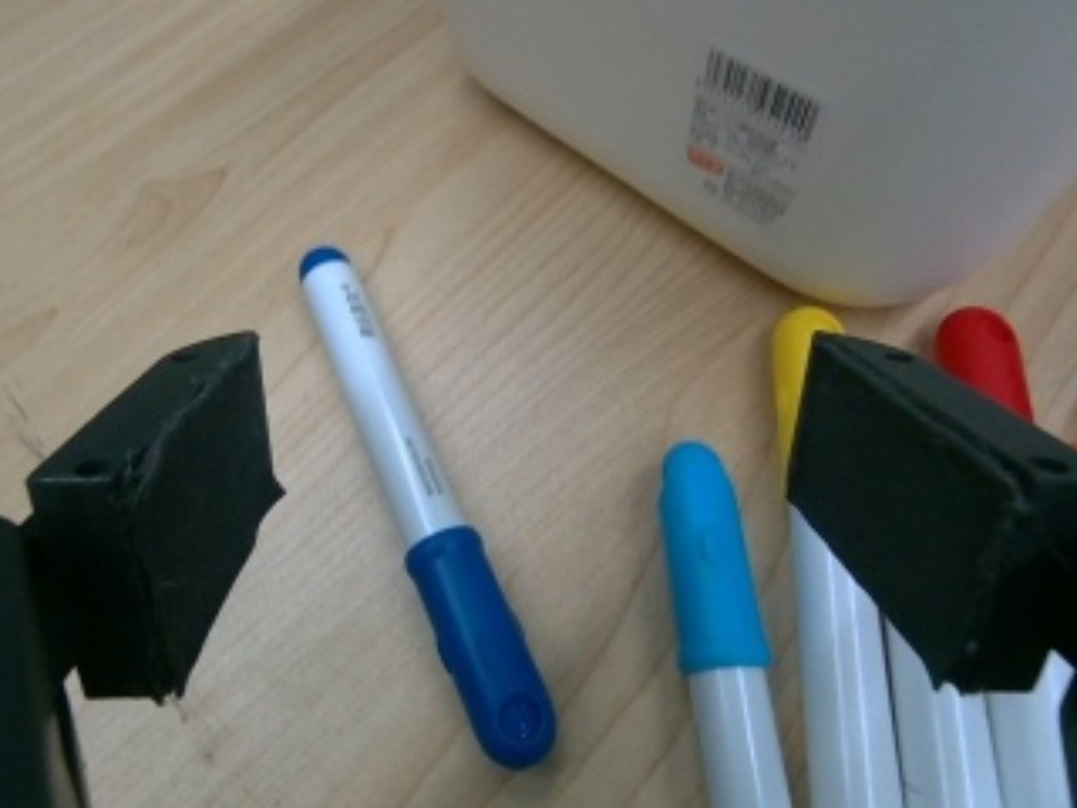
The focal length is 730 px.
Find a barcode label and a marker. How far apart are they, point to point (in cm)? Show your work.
Barcode label: at (772, 99), depth: about 14.1 cm
Marker: at (486, 654), depth: about 14.5 cm
Offset across the image: about 12.2 cm
Depth offset = 14.5 - 14.1 = 0.4 cm
Total distance = sqrt(offset across the image^2 + depth offset^2) = sqrt(12.2^2 + 0.4^2) = 12.2 cm
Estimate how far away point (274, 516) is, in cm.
17.7
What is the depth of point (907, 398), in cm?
8.4
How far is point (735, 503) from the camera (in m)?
0.15
